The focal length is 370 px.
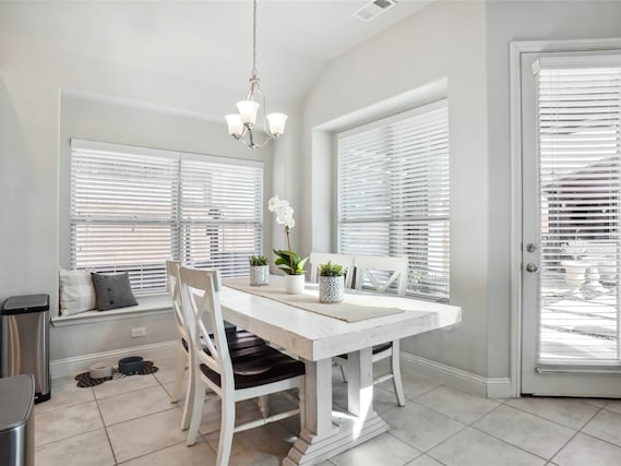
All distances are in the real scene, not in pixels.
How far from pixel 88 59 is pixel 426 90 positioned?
9.55ft

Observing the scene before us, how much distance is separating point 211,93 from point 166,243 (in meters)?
1.65

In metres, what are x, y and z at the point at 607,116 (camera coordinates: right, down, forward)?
(2.01, -0.79, 2.46)

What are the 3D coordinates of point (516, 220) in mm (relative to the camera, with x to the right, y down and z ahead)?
(1463, -85, 2578)

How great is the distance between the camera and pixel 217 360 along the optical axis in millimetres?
1824

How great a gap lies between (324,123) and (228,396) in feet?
10.2

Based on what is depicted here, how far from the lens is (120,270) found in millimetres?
3632

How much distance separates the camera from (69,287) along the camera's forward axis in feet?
10.4

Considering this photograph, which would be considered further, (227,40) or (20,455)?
(227,40)

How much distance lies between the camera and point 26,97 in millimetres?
2885

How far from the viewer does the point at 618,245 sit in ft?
8.01

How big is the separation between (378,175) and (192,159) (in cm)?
201

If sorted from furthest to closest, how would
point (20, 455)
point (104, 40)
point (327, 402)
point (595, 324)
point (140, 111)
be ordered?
point (140, 111) → point (104, 40) → point (595, 324) → point (327, 402) → point (20, 455)

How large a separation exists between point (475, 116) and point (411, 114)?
2.65 feet

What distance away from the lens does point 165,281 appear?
388 cm

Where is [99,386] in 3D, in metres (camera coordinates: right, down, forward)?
(-1.63, 1.19, 2.85)

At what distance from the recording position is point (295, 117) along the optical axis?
4.37 m

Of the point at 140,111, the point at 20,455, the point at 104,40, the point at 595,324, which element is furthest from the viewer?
the point at 140,111

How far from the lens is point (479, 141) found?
2.66 meters

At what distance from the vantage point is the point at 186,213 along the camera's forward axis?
158 inches

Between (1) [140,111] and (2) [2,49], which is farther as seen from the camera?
(1) [140,111]

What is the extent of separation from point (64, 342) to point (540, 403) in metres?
3.68

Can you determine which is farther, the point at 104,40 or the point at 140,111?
the point at 140,111
